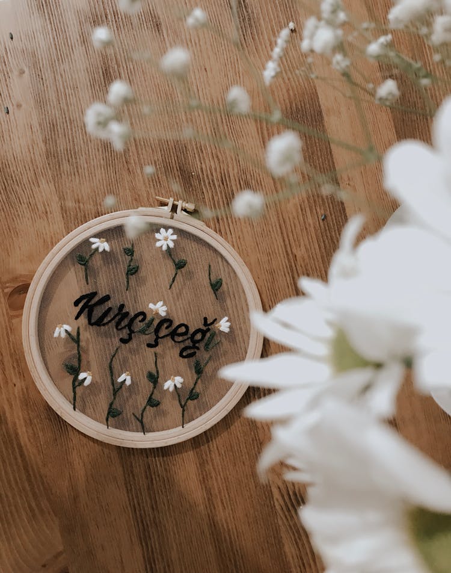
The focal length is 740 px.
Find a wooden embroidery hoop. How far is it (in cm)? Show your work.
Location: (36, 353)
Edges: (94, 436), (177, 201)
Apparent span = √((177 - 94)² + (436 - 201)²) = 249 px
Real span ≈ 18.0 cm
Distance = focal length × real span / apparent span = 740 × 18.0 / 249 = 53.5 cm
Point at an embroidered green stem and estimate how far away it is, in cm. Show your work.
Location: (115, 392)
Edges: (108, 427), (118, 346)
Apparent span = √((118 - 108)² + (427 - 346)²) = 82 px
Real span ≈ 6.0 cm
Distance = focal length × real span / apparent span = 740 × 6.0 / 82 = 54.1 cm
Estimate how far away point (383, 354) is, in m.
0.24
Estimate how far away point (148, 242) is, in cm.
53.8
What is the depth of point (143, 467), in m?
0.56
